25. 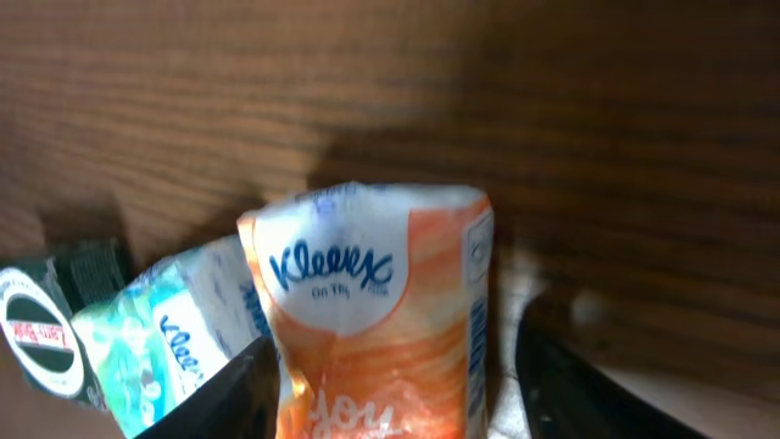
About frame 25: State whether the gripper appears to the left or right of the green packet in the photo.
right

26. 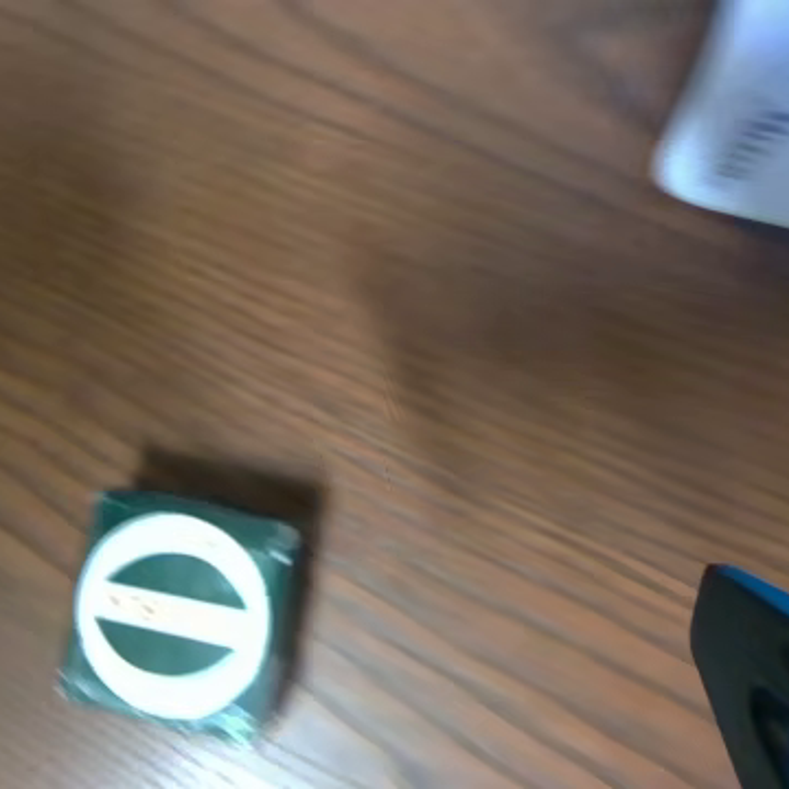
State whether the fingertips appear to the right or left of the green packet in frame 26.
right

